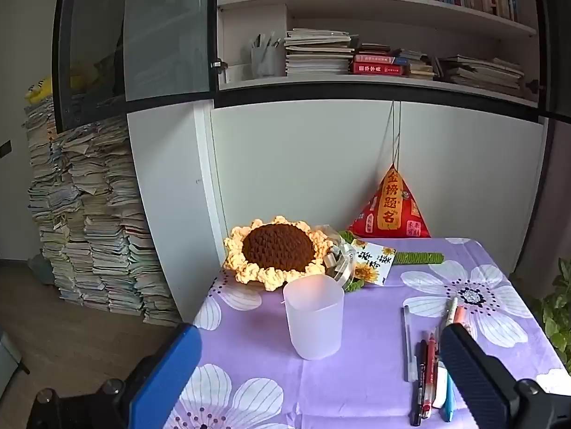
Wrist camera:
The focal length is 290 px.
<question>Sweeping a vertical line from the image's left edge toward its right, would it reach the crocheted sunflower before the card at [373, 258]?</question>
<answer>yes</answer>
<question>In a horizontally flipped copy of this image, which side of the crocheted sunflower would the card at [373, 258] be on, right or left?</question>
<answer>left</answer>
